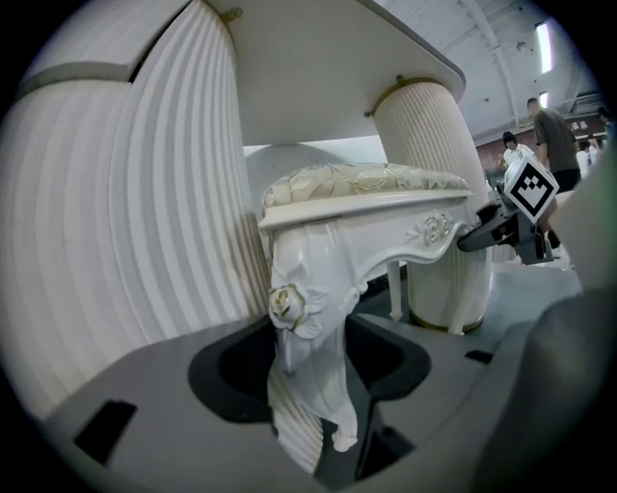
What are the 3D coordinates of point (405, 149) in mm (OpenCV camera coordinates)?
(243, -249, 295)

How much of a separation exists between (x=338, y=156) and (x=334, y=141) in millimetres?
80

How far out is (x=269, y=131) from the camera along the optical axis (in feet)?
1.312

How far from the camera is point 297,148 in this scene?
53.7 centimetres

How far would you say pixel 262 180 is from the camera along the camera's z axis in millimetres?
519

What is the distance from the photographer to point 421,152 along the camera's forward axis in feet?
0.862

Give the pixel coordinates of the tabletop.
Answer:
(318, 68)

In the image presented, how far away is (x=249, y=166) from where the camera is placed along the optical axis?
499mm

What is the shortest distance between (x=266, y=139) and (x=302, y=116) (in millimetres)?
171

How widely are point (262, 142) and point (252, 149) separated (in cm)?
6.5

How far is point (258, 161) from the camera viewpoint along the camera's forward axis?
50.6cm

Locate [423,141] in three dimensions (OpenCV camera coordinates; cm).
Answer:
(26.6, -24.9, 24.6)

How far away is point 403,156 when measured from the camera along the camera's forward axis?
307 millimetres

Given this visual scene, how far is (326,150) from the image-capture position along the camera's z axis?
569 millimetres
